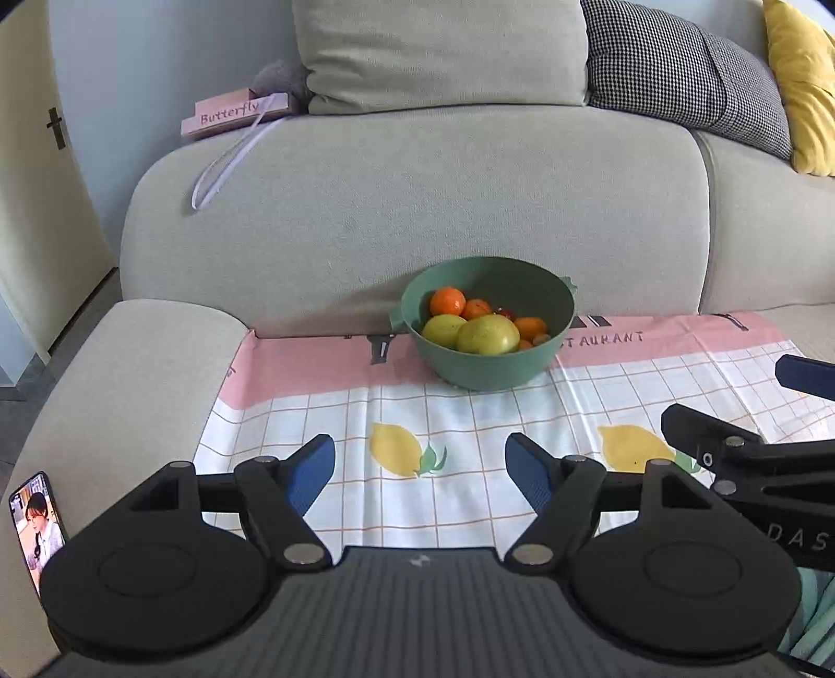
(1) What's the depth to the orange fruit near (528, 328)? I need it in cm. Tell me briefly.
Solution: Approximately 45.3 cm.
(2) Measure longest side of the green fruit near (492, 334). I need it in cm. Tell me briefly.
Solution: 6.2 cm.
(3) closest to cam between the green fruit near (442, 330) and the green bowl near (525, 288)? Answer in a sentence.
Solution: Pretty sure it's the green fruit.
